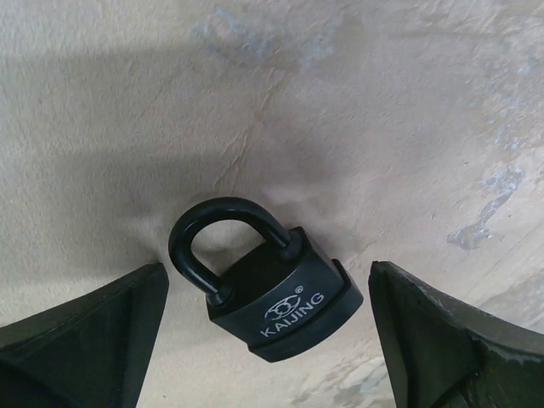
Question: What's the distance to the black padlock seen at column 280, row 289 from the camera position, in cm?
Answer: 14 centimeters

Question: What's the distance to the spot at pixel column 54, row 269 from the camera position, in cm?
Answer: 14 centimeters

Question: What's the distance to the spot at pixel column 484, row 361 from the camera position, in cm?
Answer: 7 centimeters

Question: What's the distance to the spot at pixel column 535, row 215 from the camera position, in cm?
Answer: 22 centimeters

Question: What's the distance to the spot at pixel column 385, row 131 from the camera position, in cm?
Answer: 15 centimeters

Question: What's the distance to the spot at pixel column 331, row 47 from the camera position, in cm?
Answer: 12 centimeters

